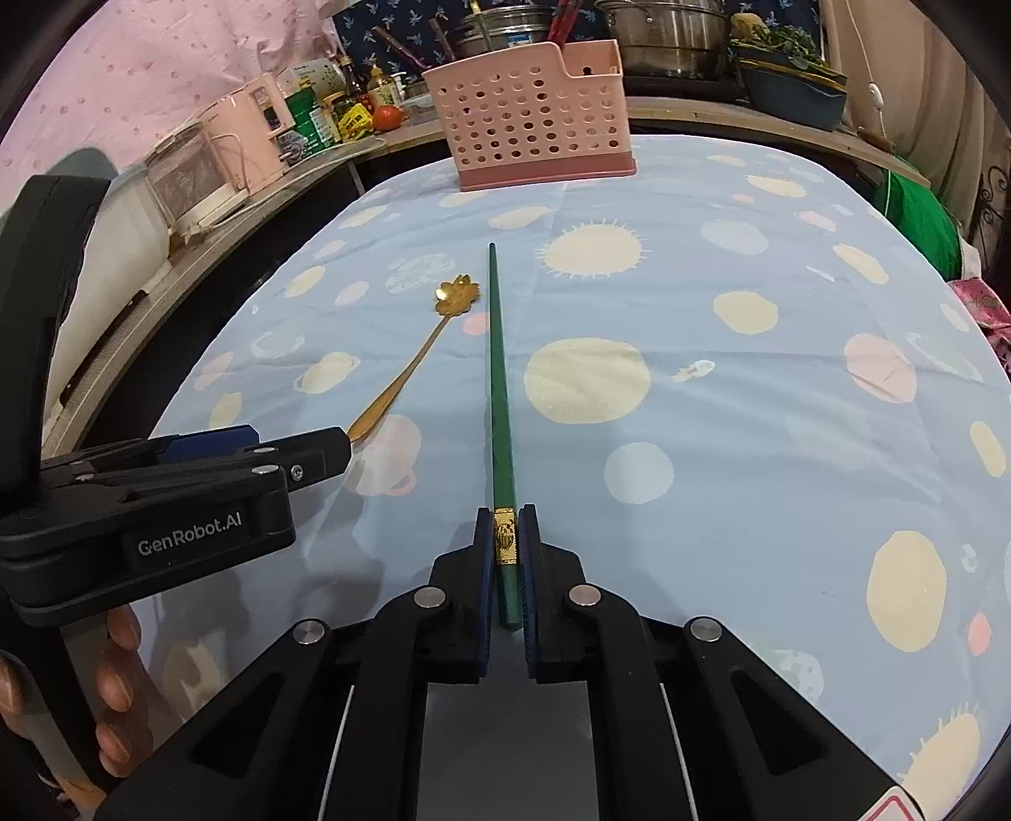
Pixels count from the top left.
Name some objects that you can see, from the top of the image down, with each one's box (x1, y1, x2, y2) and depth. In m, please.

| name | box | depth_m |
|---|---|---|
| pink plastic basket | [424, 40, 636, 191] | 0.273 |
| clear plastic container | [401, 94, 439, 124] | 0.643 |
| red tomato | [372, 105, 404, 131] | 0.697 |

